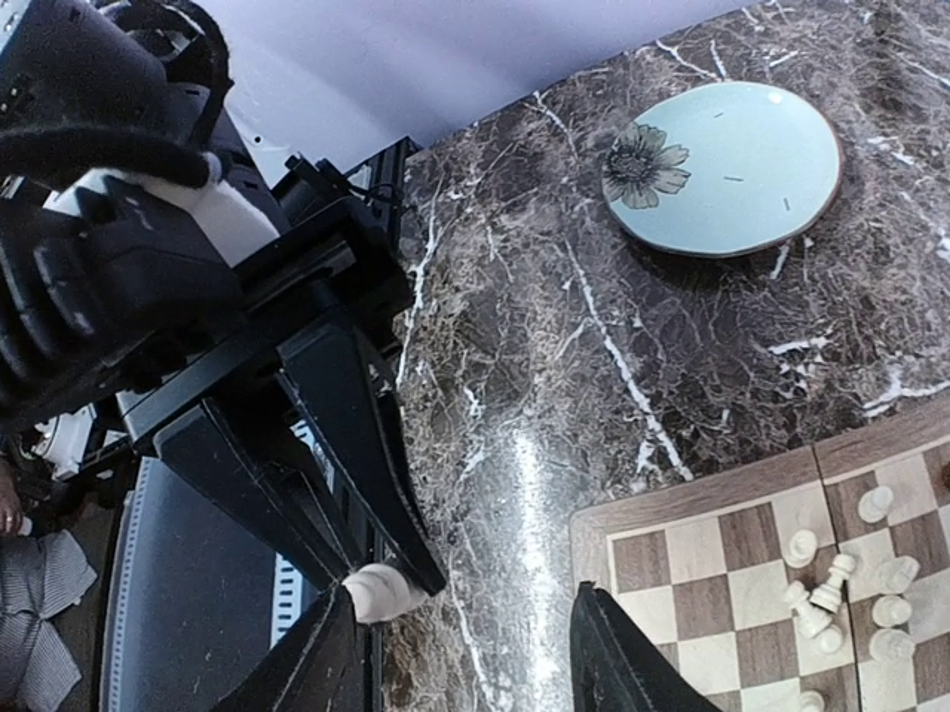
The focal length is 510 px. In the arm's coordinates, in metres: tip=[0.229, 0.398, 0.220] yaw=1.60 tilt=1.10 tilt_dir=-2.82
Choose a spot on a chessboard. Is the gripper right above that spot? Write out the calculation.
Chessboard: at (688, 555)
Spot straight below the gripper: (651, 625)
Gap right in the picture ≈ 0.029 m
Gap up in the picture ≈ 0.033 m
Picture right, in the arm's axes = (cos(yaw), sin(yaw)) = (cos(1.60), sin(1.60)) = (-0.029, 1.000)
Picture up, in the arm's axes = (-sin(yaw), cos(yaw)) = (-1.000, -0.029)
Move = gap right × picture right + gap up × picture up = 0.029 × (-0.029, 1.000) + 0.033 × (-1.000, -0.029) = (-0.034, 0.028) m
Target = tip + move = (0.229, 0.398) + (-0.034, 0.028) = (0.195, 0.426) m
Distance to move = √((-0.034)² + 0.028²) = 0.044 m
Lined up (within 0.02 m)? 0.044 ≥ 0.02, so no
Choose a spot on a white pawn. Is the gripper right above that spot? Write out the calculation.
White pawn: at (826, 597)
Spot straight below the gripper: (651, 625)
Gap right in the picture ≈ 0.094 m
Gap up in the picture ≈ -0.006 m (measured parallel to the ground, though from here the point appears above the landing spot)
Picture right, in the arm's axes = (cos(yaw), sin(yaw)) = (cos(1.60), sin(1.60)) = (-0.029, 1.000)
Picture up, in the arm's axes = (-sin(yaw), cos(yaw)) = (-1.000, -0.029)
Move = gap right × picture right + gap up × picture up = 0.094 × (-0.029, 1.000) + (-0.006) × (-1.000, -0.029) = (0.003, 0.094) m
Target = tip + move = (0.229, 0.398) + (0.003, 0.094) = (0.232, 0.492) m
Distance to move = √(0.003² + 0.094²) = 0.094 m
Lined up (within 0.02 m)? 0.094 ≥ 0.02, so no
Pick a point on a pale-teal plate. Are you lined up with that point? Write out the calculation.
Pale-teal plate: at (728, 169)
Spot straight below the gripper: (651, 625)
Gap right in the picture ≈ 0.131 m
Gap up in the picture ≈ 0.302 m
Picture right, in the arm's axes = (cos(yaw), sin(yaw)) = (cos(1.60), sin(1.60)) = (-0.029, 1.000)
Picture up, in the arm's axes = (-sin(yaw), cos(yaw)) = (-1.000, -0.029)
Move = gap right × picture right + gap up × picture up = 0.131 × (-0.029, 1.000) + 0.302 × (-1.000, -0.029) = (-0.306, 0.122) m
Target = tip + move = (0.229, 0.398) + (-0.306, 0.122) = (-0.077, 0.520) m
Distance to move = √((-0.306)² + 0.122²) = 0.329 m
Lined up (within 0.02 m)? 0.329 ≥ 0.02, so no
